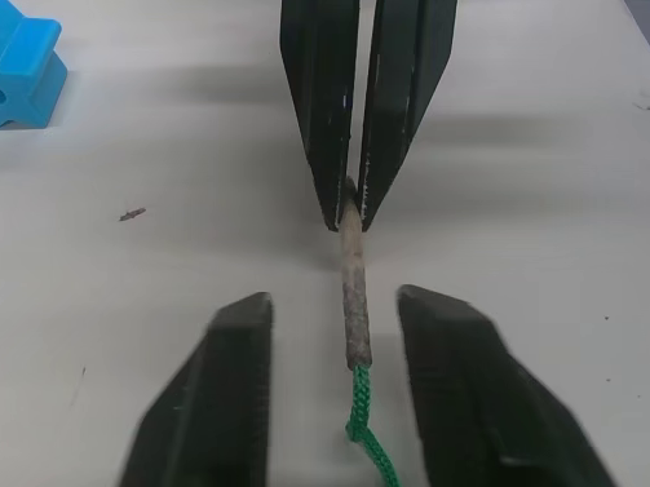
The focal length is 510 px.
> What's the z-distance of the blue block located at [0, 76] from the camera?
The camera is 0.146 metres from the blue block located at [0, 76].
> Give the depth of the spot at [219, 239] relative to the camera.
0.134 metres or so.
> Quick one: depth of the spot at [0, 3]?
Around 0.152 metres.
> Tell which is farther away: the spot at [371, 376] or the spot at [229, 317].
The spot at [371, 376] is the more distant one.
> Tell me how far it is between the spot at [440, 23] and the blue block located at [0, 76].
0.127 metres
